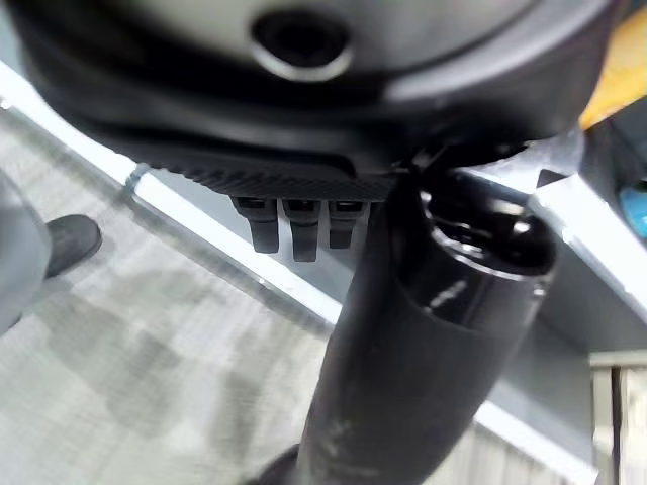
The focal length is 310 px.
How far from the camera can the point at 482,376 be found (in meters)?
0.07

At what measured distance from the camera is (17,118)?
0.51 m

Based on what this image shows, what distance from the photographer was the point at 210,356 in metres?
0.56

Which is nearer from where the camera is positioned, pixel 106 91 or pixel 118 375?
pixel 106 91

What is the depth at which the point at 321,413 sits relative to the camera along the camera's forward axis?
0.09 metres

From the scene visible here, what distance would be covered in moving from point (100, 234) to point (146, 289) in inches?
4.71

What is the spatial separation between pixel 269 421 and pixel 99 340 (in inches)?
12.67

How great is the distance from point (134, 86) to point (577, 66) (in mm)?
66

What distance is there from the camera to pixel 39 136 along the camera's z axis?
0.52m

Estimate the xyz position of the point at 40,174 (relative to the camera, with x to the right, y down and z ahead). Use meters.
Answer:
(-0.500, -0.135, 0.512)

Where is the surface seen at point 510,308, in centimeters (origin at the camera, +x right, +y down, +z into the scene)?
(3.1, 1.0, 5.6)

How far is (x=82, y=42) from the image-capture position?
4.1cm

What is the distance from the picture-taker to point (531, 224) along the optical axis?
5.8 centimetres

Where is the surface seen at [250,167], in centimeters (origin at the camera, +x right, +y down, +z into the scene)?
(-1.8, -1.8, 6.4)

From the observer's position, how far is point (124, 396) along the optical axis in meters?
0.50

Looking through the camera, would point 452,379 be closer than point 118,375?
Yes

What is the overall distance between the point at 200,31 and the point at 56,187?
670mm

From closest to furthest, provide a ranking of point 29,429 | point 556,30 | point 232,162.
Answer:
point 556,30 → point 232,162 → point 29,429

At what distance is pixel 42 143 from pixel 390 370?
0.72 m

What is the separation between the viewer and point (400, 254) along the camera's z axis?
60mm

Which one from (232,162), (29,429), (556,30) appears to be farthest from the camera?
(29,429)

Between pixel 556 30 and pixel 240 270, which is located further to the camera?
pixel 240 270

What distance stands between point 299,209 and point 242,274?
0.52 m
